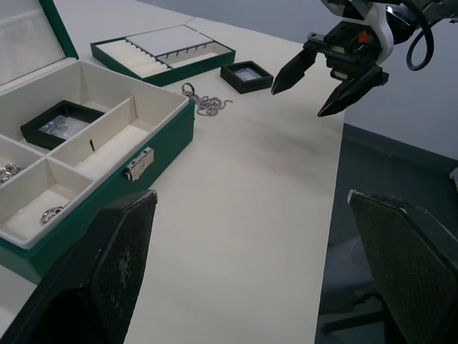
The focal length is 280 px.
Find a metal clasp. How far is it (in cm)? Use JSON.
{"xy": [137, 166], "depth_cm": 24.7}
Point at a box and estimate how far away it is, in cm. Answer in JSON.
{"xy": [102, 146], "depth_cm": 32.1}
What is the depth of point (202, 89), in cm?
45.6
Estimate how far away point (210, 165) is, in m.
0.33
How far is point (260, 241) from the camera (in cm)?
26.5
